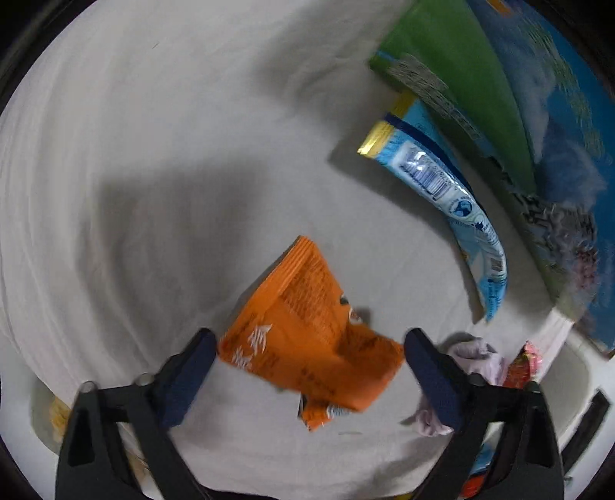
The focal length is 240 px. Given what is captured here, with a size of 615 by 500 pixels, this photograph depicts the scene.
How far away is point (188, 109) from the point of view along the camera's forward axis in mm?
105

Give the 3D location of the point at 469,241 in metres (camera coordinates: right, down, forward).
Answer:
(0.107, -0.013, 0.130)

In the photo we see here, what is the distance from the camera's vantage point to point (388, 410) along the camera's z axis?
0.176m

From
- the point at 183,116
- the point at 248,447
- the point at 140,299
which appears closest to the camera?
the point at 183,116

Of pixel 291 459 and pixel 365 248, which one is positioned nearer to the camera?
pixel 365 248

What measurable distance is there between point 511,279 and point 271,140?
22.3 centimetres

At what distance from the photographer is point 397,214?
0.130 metres

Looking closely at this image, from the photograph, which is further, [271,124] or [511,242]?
[511,242]

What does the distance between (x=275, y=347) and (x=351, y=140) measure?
12.2cm

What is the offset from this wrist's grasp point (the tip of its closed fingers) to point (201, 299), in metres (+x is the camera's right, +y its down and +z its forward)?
(-0.065, -0.011, 0.001)

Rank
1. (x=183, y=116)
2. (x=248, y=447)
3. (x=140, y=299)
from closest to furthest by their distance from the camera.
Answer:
(x=183, y=116) → (x=140, y=299) → (x=248, y=447)

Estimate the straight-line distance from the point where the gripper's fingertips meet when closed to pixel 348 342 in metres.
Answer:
0.027

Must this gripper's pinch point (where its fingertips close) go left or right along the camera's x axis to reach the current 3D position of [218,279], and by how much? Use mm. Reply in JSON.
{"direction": "left", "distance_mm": 52}

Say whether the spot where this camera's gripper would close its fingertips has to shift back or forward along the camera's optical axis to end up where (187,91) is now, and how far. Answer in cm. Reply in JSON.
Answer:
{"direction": "back", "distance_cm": 3.0}

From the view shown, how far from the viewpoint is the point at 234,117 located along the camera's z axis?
10.9 centimetres

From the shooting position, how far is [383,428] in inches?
7.30

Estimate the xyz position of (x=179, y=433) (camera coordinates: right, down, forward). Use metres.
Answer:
(-0.144, 0.193, 0.178)

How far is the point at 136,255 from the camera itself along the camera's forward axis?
122 millimetres

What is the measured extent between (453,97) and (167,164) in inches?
6.85

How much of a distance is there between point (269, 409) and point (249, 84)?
0.229m

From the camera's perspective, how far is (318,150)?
0.117 meters

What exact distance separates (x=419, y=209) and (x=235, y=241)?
11.1 centimetres

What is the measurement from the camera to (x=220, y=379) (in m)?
0.149

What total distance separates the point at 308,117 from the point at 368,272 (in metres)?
0.097

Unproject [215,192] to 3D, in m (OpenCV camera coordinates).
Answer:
(-0.052, -0.038, 0.118)

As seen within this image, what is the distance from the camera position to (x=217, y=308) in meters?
0.134

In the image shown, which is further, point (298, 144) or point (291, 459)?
point (291, 459)
